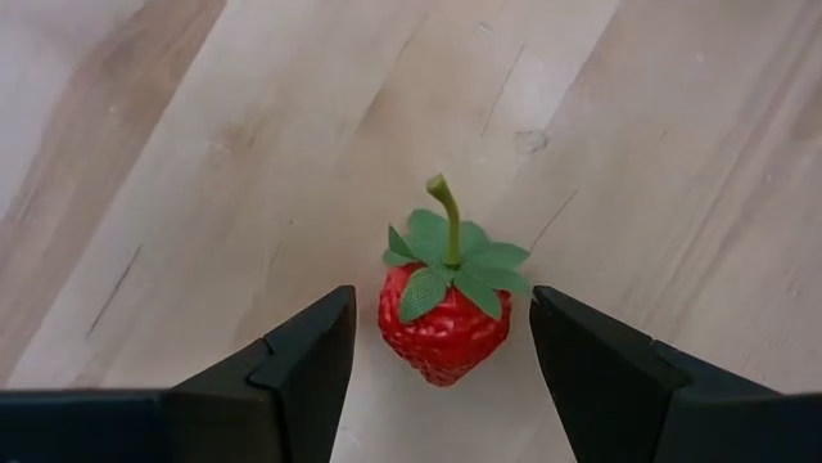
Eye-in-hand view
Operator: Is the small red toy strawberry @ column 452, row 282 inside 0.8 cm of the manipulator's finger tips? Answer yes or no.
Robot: No.
